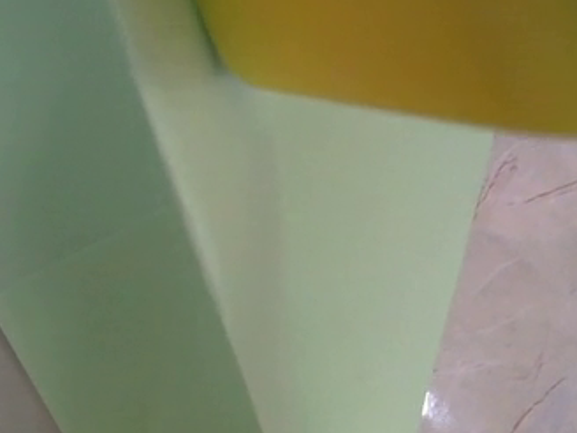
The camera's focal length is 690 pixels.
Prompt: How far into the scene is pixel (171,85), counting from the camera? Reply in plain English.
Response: Depth: 98 mm.

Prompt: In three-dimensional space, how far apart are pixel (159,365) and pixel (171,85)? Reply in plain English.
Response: My estimate is 39 mm.

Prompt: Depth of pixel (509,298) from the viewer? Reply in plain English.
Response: Somewhere near 122 mm.

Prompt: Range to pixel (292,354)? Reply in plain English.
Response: I'd say 104 mm.

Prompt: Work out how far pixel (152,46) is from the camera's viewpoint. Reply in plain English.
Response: It's 97 mm away.

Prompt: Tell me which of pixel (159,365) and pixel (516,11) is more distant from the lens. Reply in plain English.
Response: I'd go with pixel (159,365).

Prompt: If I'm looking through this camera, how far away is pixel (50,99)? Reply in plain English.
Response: The camera is 90 mm from pixel (50,99).

